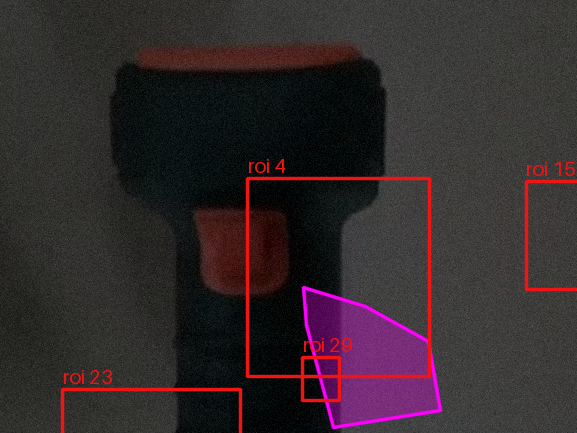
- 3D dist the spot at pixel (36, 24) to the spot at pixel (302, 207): 9 in.
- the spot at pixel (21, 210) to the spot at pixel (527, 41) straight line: 11 in.
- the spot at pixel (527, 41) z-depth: 13 in.
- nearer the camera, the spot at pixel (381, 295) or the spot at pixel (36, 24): The spot at pixel (36, 24).
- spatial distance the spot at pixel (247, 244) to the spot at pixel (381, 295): 12 in.
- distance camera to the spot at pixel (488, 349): 18 in.
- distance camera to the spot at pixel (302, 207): 4 in.
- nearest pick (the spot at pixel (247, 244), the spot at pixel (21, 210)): The spot at pixel (247, 244).
